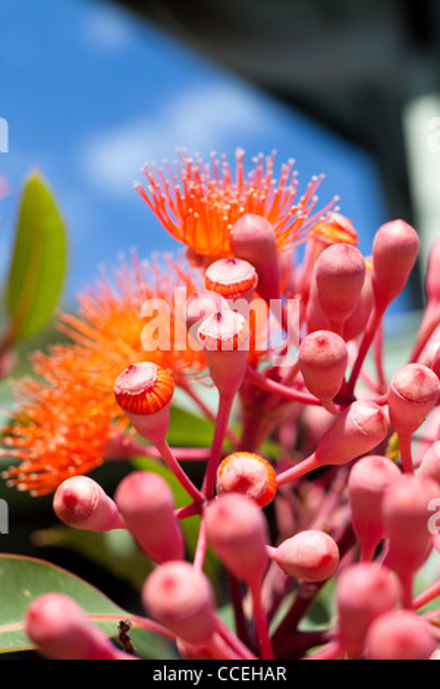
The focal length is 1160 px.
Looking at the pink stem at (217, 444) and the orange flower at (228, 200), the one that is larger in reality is the orange flower.
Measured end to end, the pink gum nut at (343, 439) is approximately 2.6 centimetres.
